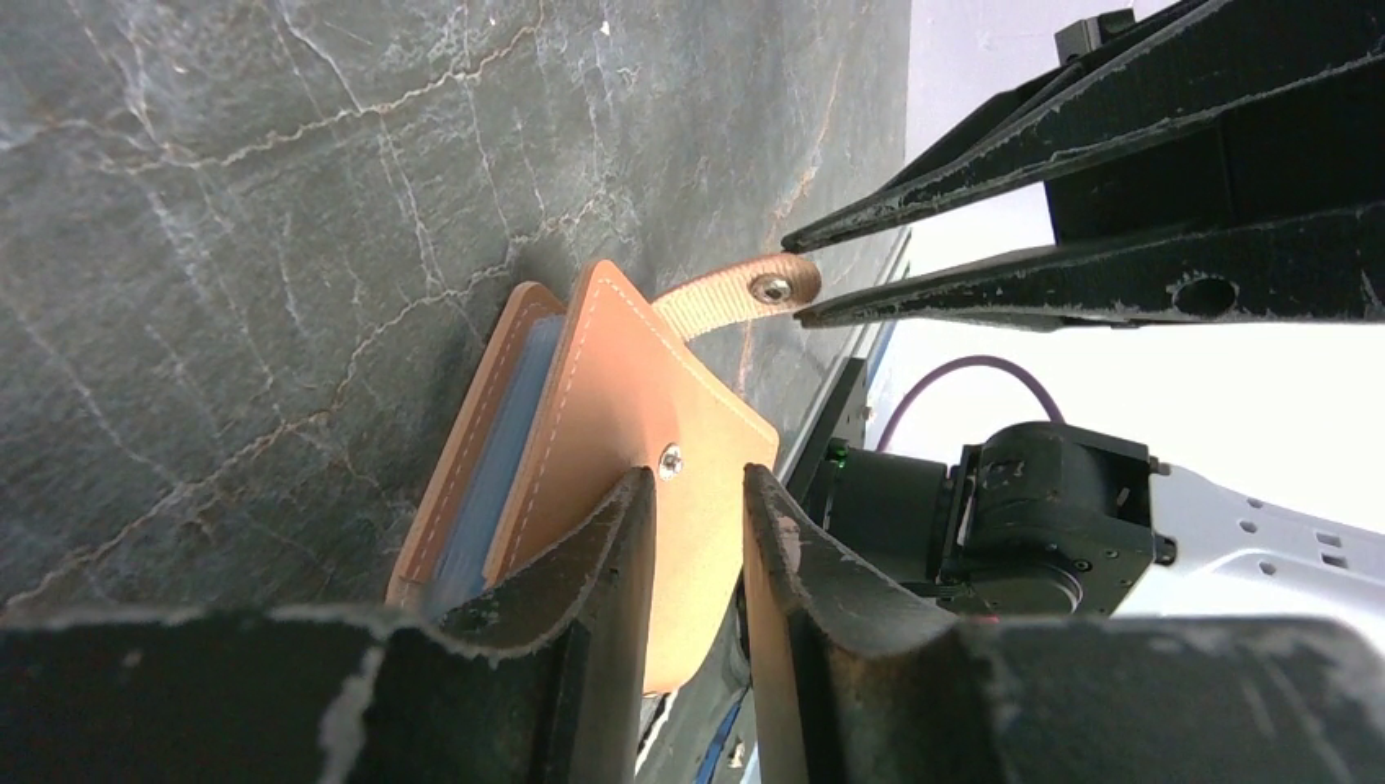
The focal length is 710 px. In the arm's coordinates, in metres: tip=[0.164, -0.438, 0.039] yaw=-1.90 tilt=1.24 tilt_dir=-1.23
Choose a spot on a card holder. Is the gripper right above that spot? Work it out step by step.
Card holder: at (637, 407)
Spot straight below the gripper: (572, 463)
Gap right in the image ≈ -0.005 m (as if seen from straight overhead; perspective puts the point's pixel right of the landing spot)
Gap up in the image ≈ 0.016 m
Image right, in the arm's axes = (cos(yaw), sin(yaw)) = (cos(-1.90), sin(-1.90)) = (-0.323, -0.946)
Image up, in the arm's axes = (-sin(yaw), cos(yaw)) = (0.946, -0.323)
Move = gap right * image right + gap up * image up = -0.005 * (-0.323, -0.946) + 0.016 * (0.946, -0.323) = (0.017, 0.000) m
Target = tip + move = (0.164, -0.438) + (0.017, 0.000) = (0.181, -0.438) m
Distance to move = sqrt(0.017^2 + 0.000^2) = 0.017 m
Lined up (within 0.02 m)? 0.017 < 0.02, so yes
